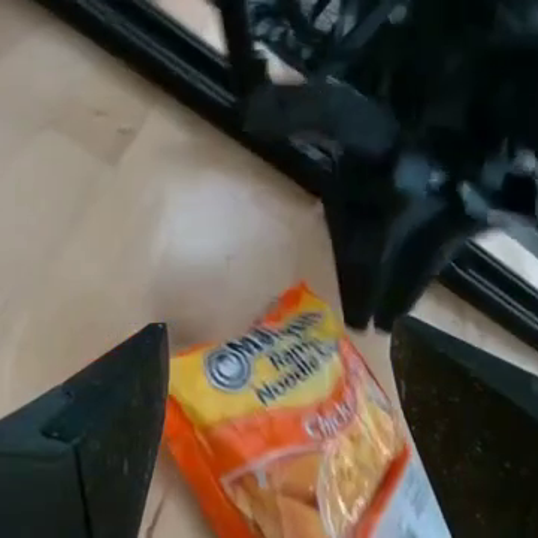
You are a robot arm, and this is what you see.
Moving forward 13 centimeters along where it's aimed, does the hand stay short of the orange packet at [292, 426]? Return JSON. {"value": false}
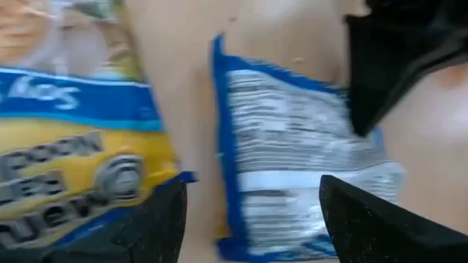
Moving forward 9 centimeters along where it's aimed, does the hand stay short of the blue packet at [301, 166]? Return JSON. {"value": false}
